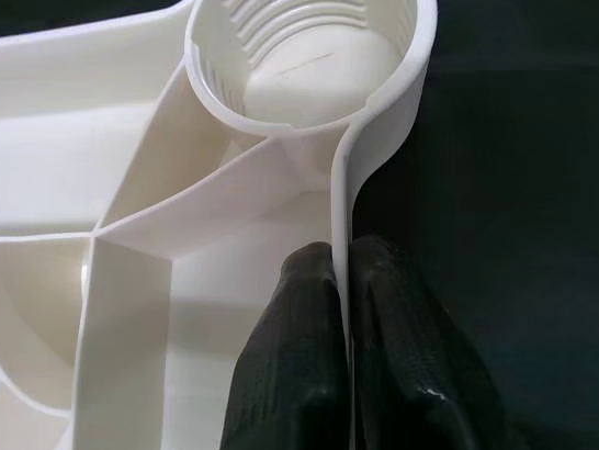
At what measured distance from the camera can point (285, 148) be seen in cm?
10.7

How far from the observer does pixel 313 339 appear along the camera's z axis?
0.062 meters

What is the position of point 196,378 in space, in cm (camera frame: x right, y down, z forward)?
(-2.8, 4.2, 12.4)

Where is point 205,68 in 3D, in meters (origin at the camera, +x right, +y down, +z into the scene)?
(-0.026, -0.043, 0.123)

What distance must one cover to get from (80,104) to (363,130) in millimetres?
120

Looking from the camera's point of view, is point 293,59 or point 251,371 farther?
point 293,59

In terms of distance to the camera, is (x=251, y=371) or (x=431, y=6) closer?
(x=251, y=371)

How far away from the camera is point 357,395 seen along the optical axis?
7.0 cm

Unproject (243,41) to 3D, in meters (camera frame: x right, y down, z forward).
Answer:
(-0.017, -0.055, 0.133)

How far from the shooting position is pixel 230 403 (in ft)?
0.206

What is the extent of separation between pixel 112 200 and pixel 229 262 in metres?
0.037

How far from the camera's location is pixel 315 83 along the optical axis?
0.138 meters

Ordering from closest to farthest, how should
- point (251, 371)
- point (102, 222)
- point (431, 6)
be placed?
point (251, 371), point (431, 6), point (102, 222)

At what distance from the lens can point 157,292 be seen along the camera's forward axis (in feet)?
0.429

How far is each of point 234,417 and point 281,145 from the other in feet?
0.209

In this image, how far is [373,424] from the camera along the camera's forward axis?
6.4cm

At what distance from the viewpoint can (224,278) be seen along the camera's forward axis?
127 millimetres

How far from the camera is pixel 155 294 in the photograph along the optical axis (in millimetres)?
130

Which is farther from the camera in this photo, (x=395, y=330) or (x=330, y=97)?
(x=330, y=97)

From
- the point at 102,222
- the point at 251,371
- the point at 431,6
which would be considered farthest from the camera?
the point at 102,222

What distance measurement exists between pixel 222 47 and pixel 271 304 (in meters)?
0.087
